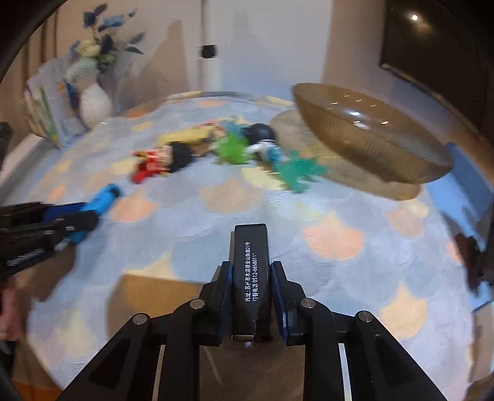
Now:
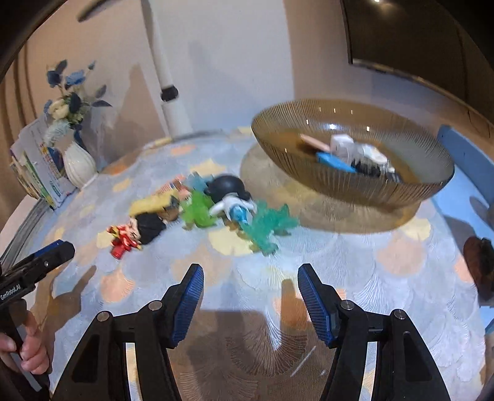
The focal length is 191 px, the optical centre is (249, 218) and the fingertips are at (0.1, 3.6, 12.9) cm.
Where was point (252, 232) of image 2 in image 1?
[284, 173]
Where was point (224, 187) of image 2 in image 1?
[261, 133]
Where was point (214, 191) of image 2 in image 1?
[251, 134]
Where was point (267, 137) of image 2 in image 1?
[309, 100]
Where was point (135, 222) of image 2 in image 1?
[169, 147]
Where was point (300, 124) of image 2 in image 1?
[326, 104]
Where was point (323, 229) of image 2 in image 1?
[343, 184]
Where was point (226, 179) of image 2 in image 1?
[263, 127]
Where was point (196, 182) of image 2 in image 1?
[231, 126]
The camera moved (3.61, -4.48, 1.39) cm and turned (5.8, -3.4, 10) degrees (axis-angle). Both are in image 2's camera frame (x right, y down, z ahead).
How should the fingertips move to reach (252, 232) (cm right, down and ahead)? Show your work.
Match in image 1: (284, 173)
Lens distortion: small
Without the rotation = (284, 173) rotated by (-5.8, 3.4, -10) degrees = (288, 186)
Parallax in y = 186 - 232 = -46 px
Pixels from centre = 186 - 218 = -32 px
Depth = (focal length · move down - pixels from centre · move ahead) / parallax = (191 · (-4.48) - (-32) · 1.39) / (-46) = (-855.68 - (-44.48)) / (-46) = -811.2 / (-46) = 17.6 cm
Right of the camera = (x - centre x) · depth / focal length = (252 - 249) · 17.6 / 191 = 0.3 cm
Down from the camera = (y - centre y) · depth / focal length = (232 - 218) · 17.6 / 191 = 1.3 cm
Offset = (right, down, depth) - fingertips = (0.3, 1.3, 17.6) - (0.1, 3.6, 12.9) = (0.2, -2.3, 4.7) cm
Between the fingers? no
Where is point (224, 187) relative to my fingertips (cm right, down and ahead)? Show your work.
Match in image 1: (261, 133)
Lens distortion: small
Without the rotation = (261, 133) rotated by (-5.8, 3.4, -10) degrees = (259, 153)
Parallax in x = 259 - 224 = 35 px
Pixels from centre = 259 - 249 = 10 px
Depth = (focal length · move right - pixels from centre · move ahead) / parallax = (191 · 3.61 - 10 · 1.39) / 35 = (689.51 - 13.9) / 35 = 675.61 / 35 = 19.3 cm
Right of the camera = (x - centre x) · depth / focal length = (224 - 249) · 19.3 / 191 = -2.5 cm
Down from the camera = (y - centre y) · depth / focal length = (187 - 218) · 19.3 / 191 = -3.1 cm
Offset = (right, down, depth) - fingertips = (-2.5, -3.1, 19.3) - (0.1, 3.6, 12.9) = (-2.6, -6.7, 6.4) cm
Between the fingers? no
